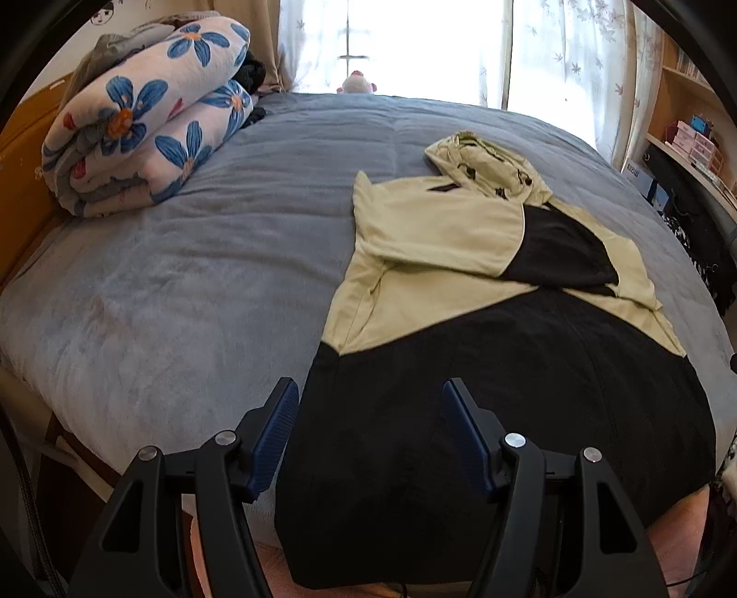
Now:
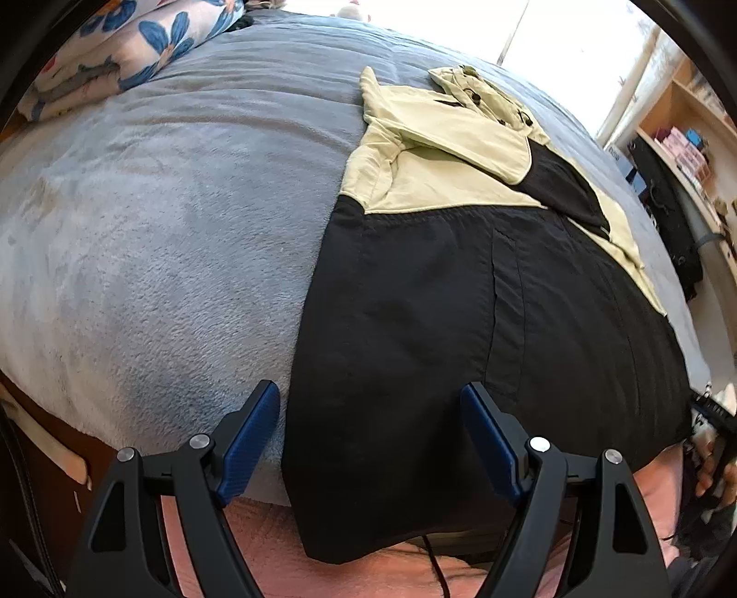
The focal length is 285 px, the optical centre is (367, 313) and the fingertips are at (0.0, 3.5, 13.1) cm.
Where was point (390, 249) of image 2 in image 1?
[357, 384]
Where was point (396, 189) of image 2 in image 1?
[371, 322]
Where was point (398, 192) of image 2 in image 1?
[372, 325]
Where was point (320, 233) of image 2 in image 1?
[305, 376]
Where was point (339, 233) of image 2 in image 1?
[317, 377]
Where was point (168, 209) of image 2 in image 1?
[204, 356]
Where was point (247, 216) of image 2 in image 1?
[256, 364]
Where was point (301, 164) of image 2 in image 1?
[297, 307]
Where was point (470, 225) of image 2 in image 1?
[435, 344]
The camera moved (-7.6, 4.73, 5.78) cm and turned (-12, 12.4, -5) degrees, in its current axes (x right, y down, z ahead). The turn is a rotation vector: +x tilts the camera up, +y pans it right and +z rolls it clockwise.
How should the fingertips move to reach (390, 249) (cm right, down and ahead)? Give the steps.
In image 1: (357, 384)
Lens distortion: small
With the camera's turn undone = (357, 384) rotated by (12, -12.4, 5) degrees = (291, 320)
Disparity in x = 291 - 390 = -99 px
Pixels from centre = 291 - 367 = -76 px
Depth = (focal length · move right - pixels from centre · move ahead) / disparity = (285 · (-7.6) - (-76) · 5.78) / (-99) = (-2166 - (-439.28)) / (-99) = -1726.72 / (-99) = 17.4 cm
Right of the camera = (x - centre x) · depth / focal length = (390 - 367) · 17.4 / 285 = 1.4 cm
Down from the camera = (y - centre y) · depth / focal length = (249 - 313) · 17.4 / 285 = -3.9 cm
From the fingertips = (right, down, depth) - fingertips = (1.4, -3.9, 17.4) - (0.0, 3.5, 13.1) = (1.4, -7.4, 4.3) cm
Would the fingertips close on that exact spot? no
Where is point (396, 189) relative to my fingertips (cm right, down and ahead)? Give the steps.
In image 1: (371, 322)
Lens distortion: small
With the camera's turn undone = (371, 322) rotated by (12, -12.4, 5) degrees = (310, 259)
Disparity in x = 310 - 396 = -86 px
Pixels from centre = 310 - 367 = -57 px
Depth = (focal length · move right - pixels from centre · move ahead) / disparity = (285 · (-7.6) - (-57) · 5.78) / (-86) = (-2166 - (-329.46)) / (-86) = -1836.54 / (-86) = 21.4 cm
Right of the camera ≈ 2.4 cm
Down from the camera ≈ -10.0 cm
From the fingertips = (right, down, depth) - fingertips = (2.4, -10.0, 21.4) - (0.0, 3.5, 13.1) = (2.4, -13.5, 8.3) cm
Would the fingertips close on that exact spot? no
